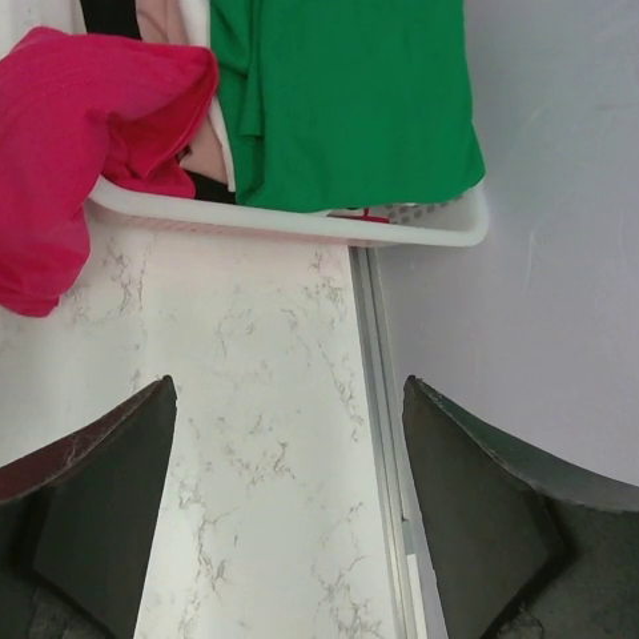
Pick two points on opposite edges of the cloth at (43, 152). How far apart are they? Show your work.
Physical span ≈ 16.3 cm
Endpoints: (43, 28), (43, 314)
Apparent span = 314 − 28 = 286 px
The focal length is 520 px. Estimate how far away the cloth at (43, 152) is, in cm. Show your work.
Depth = focal length × physical span ÷ apparent span = 520 × 16.3 ÷ 286 = 29.6 cm
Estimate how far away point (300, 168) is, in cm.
33.1
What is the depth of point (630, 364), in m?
0.349
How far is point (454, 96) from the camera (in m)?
0.421
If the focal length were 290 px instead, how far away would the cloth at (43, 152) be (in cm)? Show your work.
Depth = focal length × physical span ÷ apparent span = 290 × 16.3 ÷ 286 = 16.5 cm
